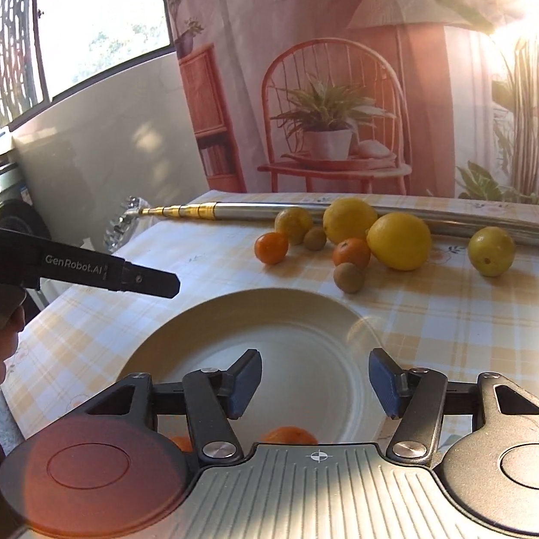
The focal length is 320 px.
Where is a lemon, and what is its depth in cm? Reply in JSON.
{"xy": [398, 240], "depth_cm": 28.7}
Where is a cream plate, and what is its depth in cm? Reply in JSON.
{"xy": [314, 345], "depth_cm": 24.2}
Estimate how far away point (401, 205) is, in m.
0.456
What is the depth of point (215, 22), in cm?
70.2
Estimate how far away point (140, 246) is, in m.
0.491
